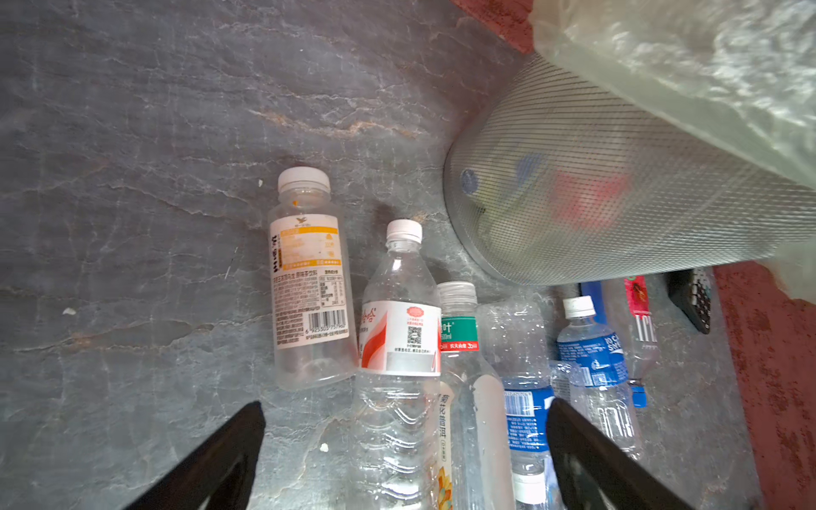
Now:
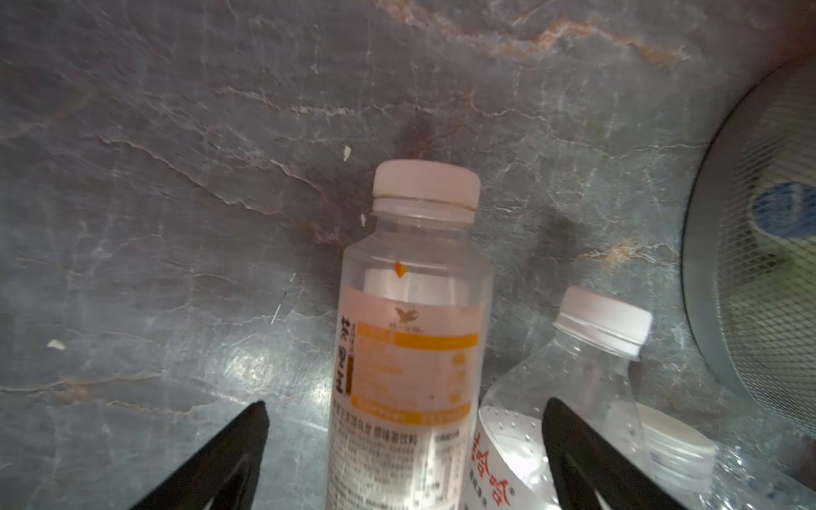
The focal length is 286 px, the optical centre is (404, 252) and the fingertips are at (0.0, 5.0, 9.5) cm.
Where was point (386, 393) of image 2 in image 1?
[298, 255]
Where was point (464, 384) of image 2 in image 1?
[334, 249]
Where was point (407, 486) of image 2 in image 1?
[316, 295]
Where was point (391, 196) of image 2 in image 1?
[286, 184]
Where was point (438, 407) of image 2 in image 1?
[324, 257]
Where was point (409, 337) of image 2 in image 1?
[304, 228]
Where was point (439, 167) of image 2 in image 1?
[307, 168]
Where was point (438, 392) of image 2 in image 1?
[322, 250]
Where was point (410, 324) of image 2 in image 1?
[304, 223]
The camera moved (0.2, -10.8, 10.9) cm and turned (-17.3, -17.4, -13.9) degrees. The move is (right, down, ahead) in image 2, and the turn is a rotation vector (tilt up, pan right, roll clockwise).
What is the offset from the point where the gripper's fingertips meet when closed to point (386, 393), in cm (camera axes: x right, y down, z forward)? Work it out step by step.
Match in image 1: (298, 255)
Lens distortion: small
Corrected for the turn = (298, 255) rotated by (17.3, 17.4, 13.9) degrees = (399, 154)
Disparity in y = 154 − 393 = -239 px
Pixels from centre = 154 − 252 = -98 px
Depth = (focal length × move down − pixels from centre × move ahead) / disparity = (286 × (-10.8) − (-98) × 10.9) / (-239) = (-3088.8 − (-1068.2)) / (-239) = -2020.6 / (-239) = 8.5 cm
Right of the camera ≈ -0.5 cm
Down from the camera ≈ 3.9 cm
Offset = (right, down, depth) − fingertips = (-0.5, 3.9, 8.5) − (0.0, 5.0, 9.5) = (-0.5, -1.1, -1.0) cm
If I closed now, would that point be between the fingertips? maybe
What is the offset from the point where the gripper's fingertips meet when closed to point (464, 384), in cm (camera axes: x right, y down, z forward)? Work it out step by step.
Match in image 1: (334, 249)
Lens distortion: small
Corrected for the turn = (334, 249) rotated by (17.3, 17.4, 13.9) degrees = (434, 154)
Disparity in y = 154 − 384 = -230 px
Pixels from centre = 154 − 252 = -98 px
Depth = (focal length × move down − pixels from centre × move ahead) / disparity = (286 × (-10.8) − (-98) × 10.9) / (-230) = (-3088.8 − (-1068.2)) / (-230) = -2020.6 / (-230) = 8.8 cm
Right of the camera ≈ 1.8 cm
Down from the camera ≈ 3.8 cm
Offset = (right, down, depth) − fingertips = (1.8, 3.8, 8.8) − (0.0, 5.0, 9.5) = (1.8, -1.2, -0.7) cm
If I closed now, would that point be between the fingertips? maybe
